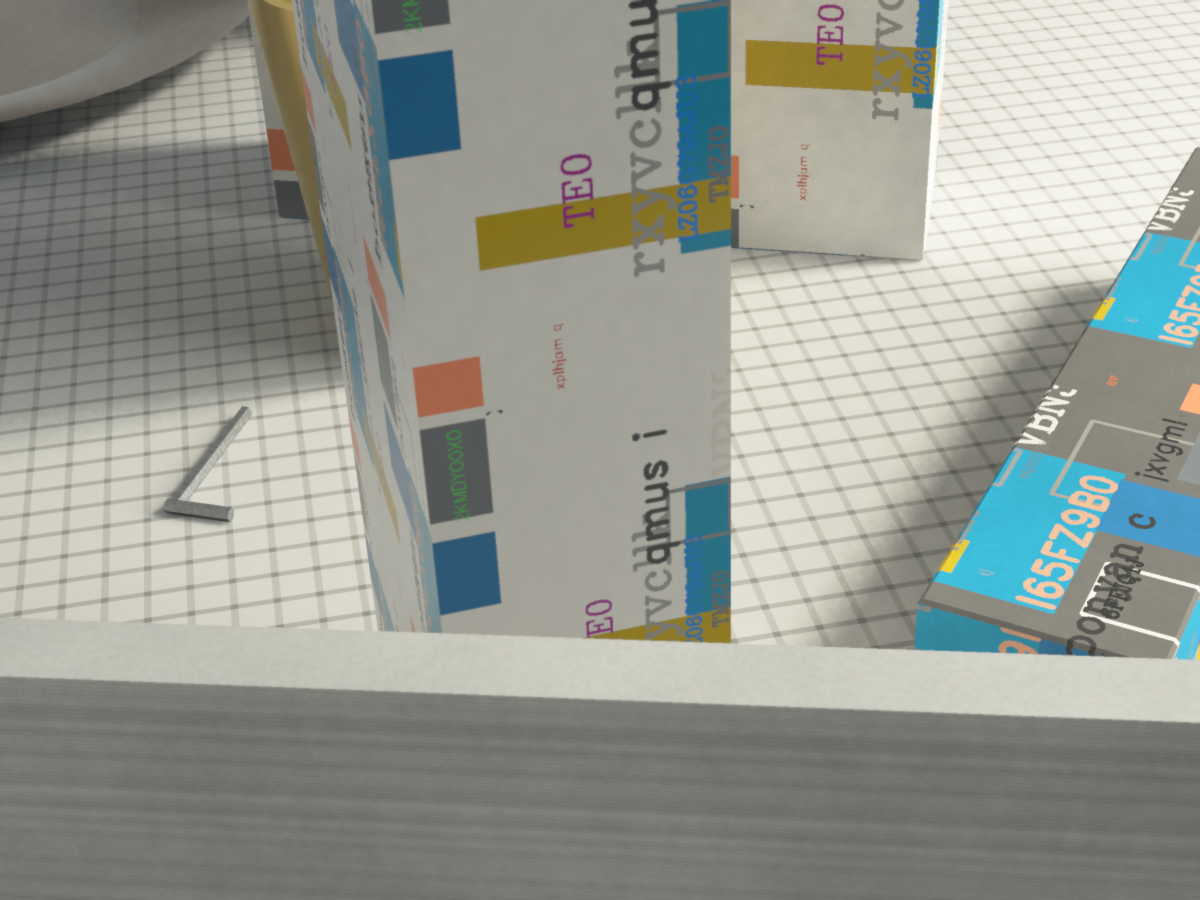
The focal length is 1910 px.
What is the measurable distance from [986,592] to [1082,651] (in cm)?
2.1

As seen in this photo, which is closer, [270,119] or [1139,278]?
[1139,278]

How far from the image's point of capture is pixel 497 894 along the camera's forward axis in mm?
223

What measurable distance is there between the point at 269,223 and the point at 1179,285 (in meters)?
0.26

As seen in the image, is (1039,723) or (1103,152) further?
(1103,152)

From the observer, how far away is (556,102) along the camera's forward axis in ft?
0.71

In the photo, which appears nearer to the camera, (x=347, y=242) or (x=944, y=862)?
(x=944, y=862)

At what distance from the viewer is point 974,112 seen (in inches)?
23.61

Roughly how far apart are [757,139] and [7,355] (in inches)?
8.11

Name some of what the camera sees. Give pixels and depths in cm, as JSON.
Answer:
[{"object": "box", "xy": [1097, 482], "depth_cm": 37.1}]

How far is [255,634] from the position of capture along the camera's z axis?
0.707ft

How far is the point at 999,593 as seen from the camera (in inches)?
13.54

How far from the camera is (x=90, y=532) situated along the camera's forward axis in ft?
1.43

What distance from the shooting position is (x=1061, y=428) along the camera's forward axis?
0.39m

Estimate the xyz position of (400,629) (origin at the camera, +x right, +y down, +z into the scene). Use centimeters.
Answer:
(-3.3, 3.0, 31.9)

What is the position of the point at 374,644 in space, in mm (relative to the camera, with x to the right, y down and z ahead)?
(-25, 22, 213)

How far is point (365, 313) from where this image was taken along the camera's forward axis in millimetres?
276

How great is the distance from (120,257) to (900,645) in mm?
266
